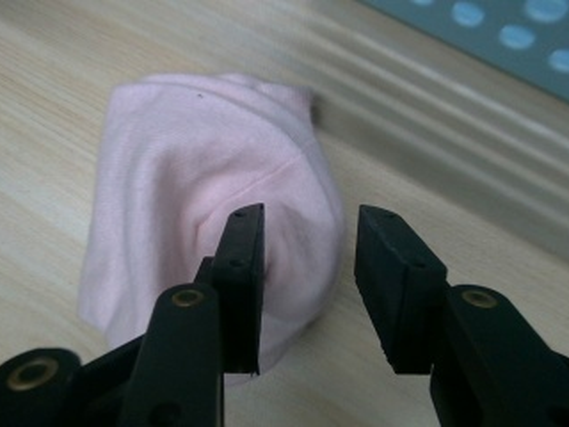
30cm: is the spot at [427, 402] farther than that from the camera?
no
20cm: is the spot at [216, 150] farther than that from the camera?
no
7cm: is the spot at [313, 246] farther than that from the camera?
yes
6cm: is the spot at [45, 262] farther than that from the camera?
yes
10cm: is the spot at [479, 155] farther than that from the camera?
yes
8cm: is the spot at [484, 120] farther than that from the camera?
yes
